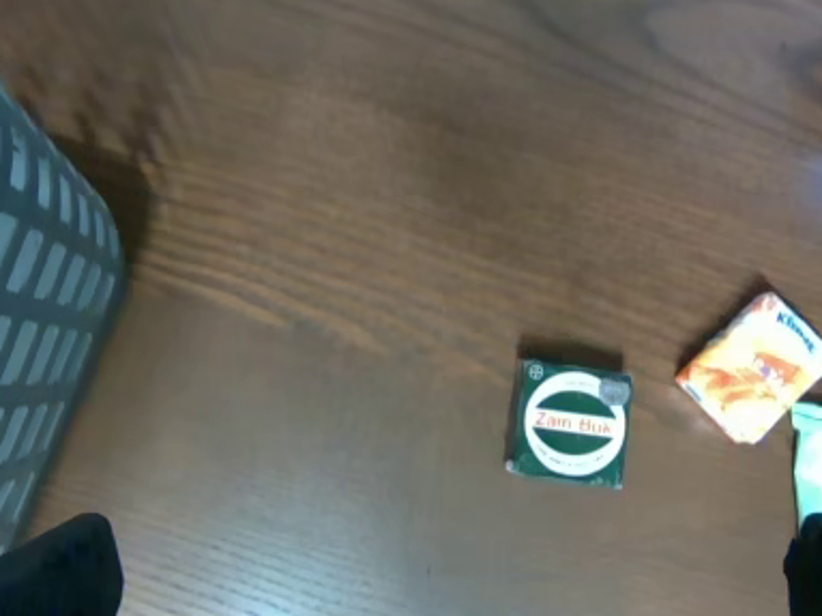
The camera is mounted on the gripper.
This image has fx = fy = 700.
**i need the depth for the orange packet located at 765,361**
~0.389 m

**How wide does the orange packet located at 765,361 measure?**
~0.054 m

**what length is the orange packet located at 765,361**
~0.075 m

